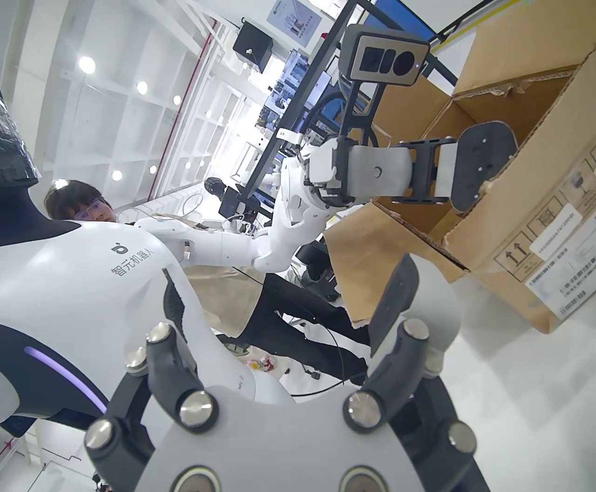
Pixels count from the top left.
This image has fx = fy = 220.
What's the z-distance of the spot at 192,248 from the camera? [cm] Answer in JSON. -> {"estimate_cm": 53.3}
How far back from the lens is the spot at 283,281? [cm] Answer in JSON. -> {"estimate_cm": 114.1}
Does the spot at 344,239 sit beyond the 20 cm mark from the camera? Answer in JSON. -> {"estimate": true}
Seen from the camera, which is farther off, the spot at 507,153 or the spot at 245,373? Answer in JSON. -> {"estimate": "spot at 245,373"}
Depth reading at the spot at 276,26? [cm] Answer in JSON. -> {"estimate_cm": 331.1}
What is the depth value of the spot at 71,291? [cm] Answer in JSON. -> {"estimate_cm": 25.2}
